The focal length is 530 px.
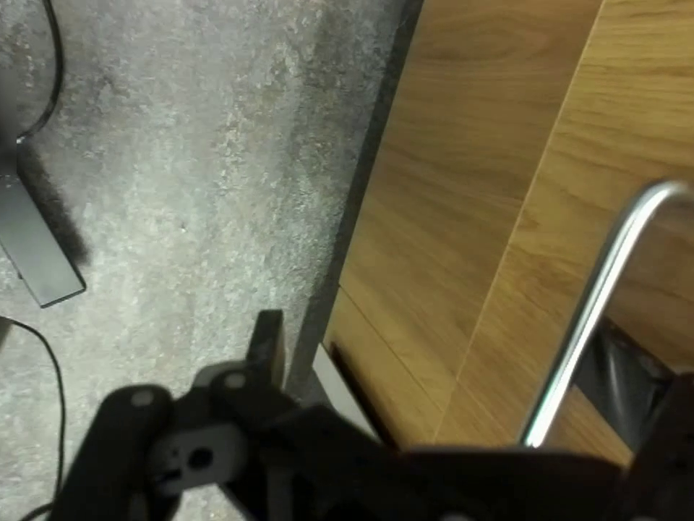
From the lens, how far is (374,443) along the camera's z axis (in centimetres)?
9.1

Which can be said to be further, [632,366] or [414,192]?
[414,192]

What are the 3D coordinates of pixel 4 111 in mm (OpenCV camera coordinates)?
(-470, -205, 706)

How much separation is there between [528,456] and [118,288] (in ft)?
2.80

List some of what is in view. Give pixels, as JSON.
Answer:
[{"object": "slim silver bar handle", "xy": [591, 307]}]

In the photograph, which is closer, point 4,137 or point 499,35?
point 499,35

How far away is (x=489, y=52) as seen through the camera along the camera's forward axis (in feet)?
1.96

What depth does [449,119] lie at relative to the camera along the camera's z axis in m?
0.65

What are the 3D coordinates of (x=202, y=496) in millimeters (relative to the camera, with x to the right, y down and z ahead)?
(-287, 469, 1039)

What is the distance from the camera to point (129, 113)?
2.512 feet

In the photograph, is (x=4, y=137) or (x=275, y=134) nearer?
(x=4, y=137)

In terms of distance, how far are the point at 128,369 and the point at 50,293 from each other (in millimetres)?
214

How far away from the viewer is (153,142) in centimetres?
79.1

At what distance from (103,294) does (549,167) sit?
2.272 feet

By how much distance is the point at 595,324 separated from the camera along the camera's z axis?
15.2 centimetres

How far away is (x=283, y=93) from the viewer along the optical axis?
0.83 meters

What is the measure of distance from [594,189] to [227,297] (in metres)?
0.64

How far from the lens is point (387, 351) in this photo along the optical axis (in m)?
0.69
